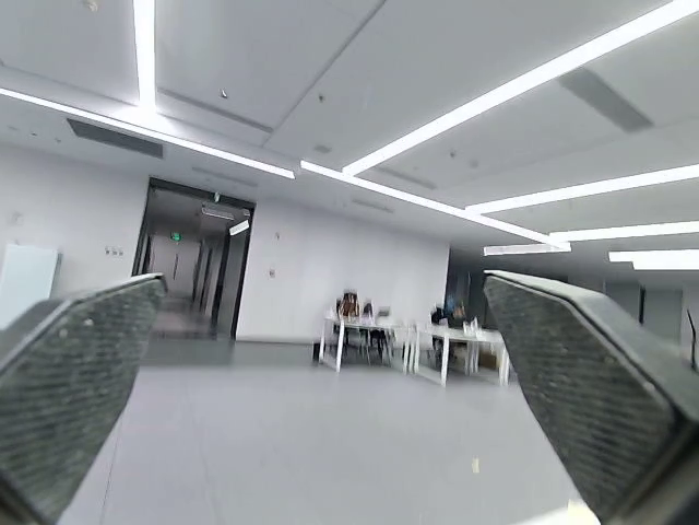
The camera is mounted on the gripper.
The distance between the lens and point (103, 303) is 6.7 cm.
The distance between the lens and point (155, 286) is 9.0 cm.
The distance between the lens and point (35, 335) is 5.0 cm.
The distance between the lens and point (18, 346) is 4.8 cm.
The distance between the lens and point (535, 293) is 6.9 cm.
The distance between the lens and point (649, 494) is 4.8 cm.
